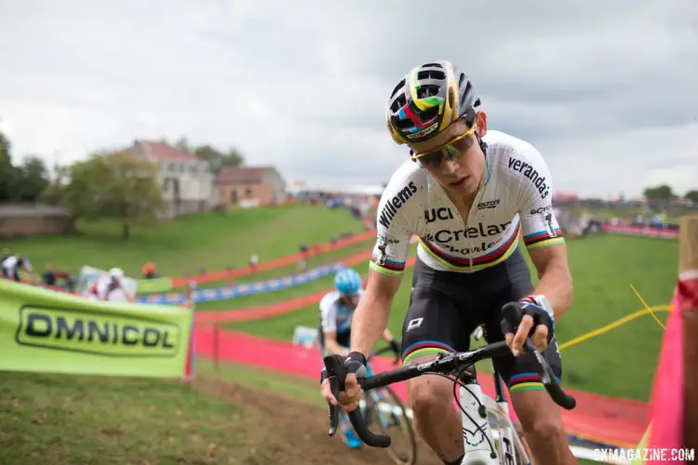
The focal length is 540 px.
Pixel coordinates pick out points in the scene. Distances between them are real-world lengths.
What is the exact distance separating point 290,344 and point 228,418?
10025 millimetres

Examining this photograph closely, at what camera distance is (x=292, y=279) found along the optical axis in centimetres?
3047

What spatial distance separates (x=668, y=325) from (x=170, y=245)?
44.9 meters

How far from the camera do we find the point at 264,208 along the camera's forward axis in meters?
58.7

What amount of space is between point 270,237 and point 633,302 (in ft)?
115

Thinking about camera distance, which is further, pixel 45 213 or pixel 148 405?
pixel 45 213

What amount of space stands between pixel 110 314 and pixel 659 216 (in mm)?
9634

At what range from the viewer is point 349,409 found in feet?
8.48

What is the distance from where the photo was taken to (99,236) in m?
46.0

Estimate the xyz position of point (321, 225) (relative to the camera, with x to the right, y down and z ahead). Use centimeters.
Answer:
(-226, -58, 4491)

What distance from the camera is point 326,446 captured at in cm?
686

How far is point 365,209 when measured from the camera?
44281 mm

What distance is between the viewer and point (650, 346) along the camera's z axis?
10.6 meters

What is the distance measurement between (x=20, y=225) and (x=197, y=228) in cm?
1433

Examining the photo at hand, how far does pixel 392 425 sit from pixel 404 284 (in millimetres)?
11753

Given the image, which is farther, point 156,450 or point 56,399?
point 56,399

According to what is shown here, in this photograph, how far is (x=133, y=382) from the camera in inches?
349

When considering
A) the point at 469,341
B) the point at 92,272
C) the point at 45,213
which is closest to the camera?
the point at 469,341

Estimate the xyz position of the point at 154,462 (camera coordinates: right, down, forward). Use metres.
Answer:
(-1.97, 2.34, 5.53)

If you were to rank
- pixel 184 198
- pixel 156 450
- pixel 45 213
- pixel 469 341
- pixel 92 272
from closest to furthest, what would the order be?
pixel 469 341 < pixel 156 450 < pixel 92 272 < pixel 45 213 < pixel 184 198

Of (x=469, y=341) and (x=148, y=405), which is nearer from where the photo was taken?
(x=469, y=341)

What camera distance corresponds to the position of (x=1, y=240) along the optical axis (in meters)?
41.2

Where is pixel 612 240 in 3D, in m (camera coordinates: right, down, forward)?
(7.48, 0.22, 15.45)
